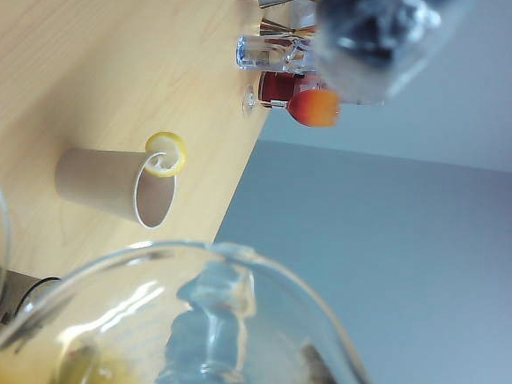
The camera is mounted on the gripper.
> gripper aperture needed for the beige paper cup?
about 56mm
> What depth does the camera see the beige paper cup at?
about 352mm
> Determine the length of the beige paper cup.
about 111mm
